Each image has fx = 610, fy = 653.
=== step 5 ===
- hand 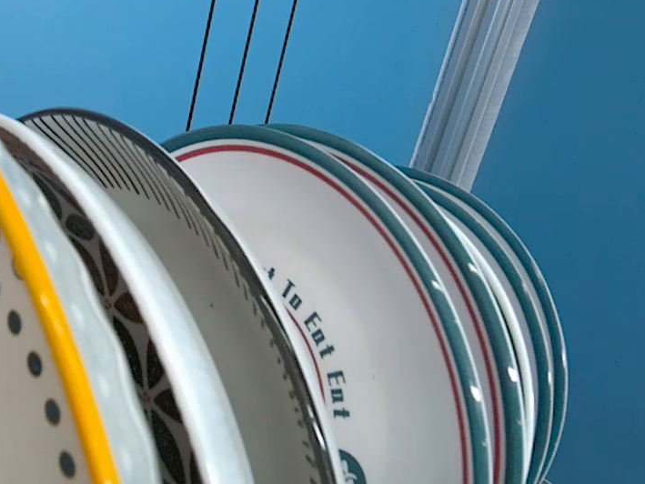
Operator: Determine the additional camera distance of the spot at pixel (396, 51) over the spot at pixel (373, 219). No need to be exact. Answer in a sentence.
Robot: From the viewpoint, the spot at pixel (396, 51) is farther than the spot at pixel (373, 219) by approximately 35 cm.
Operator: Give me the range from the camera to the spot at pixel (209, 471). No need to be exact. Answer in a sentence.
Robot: From where the picture was taken, the spot at pixel (209, 471) is about 9 cm away.
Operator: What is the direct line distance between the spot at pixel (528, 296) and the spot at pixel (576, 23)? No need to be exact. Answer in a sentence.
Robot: The 3D distance between the spot at pixel (528, 296) and the spot at pixel (576, 23) comes to 38 cm.
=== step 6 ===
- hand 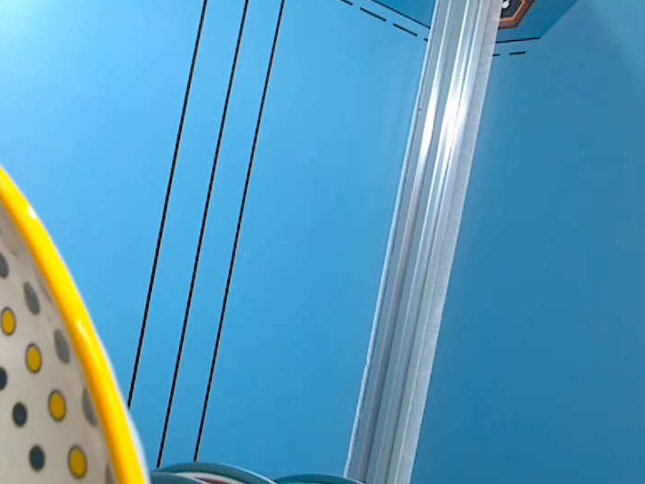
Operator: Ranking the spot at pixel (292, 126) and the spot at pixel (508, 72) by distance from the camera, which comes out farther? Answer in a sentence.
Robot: Of the spot at pixel (292, 126) and the spot at pixel (508, 72), the one with the larger depth is the spot at pixel (508, 72).
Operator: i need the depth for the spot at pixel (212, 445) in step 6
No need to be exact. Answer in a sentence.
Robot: The distance from the camera to the spot at pixel (212, 445) in step 6 comes out to 52 cm.
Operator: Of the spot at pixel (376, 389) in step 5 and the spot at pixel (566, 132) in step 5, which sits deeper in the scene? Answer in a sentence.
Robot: Between the spot at pixel (376, 389) in step 5 and the spot at pixel (566, 132) in step 5, the one lying at greater depth is the spot at pixel (566, 132) in step 5.
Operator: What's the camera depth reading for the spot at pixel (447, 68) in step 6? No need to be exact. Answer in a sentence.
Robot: The spot at pixel (447, 68) in step 6 lies at roughly 61 cm from the camera.
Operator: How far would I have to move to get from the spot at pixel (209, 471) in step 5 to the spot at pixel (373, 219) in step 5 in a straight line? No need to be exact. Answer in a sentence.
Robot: The segment joining the spot at pixel (209, 471) in step 5 and the spot at pixel (373, 219) in step 5 has a length of 12 cm.
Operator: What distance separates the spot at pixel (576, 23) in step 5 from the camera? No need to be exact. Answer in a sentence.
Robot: Seen from the camera, the spot at pixel (576, 23) in step 5 lies at a depth of 55 cm.
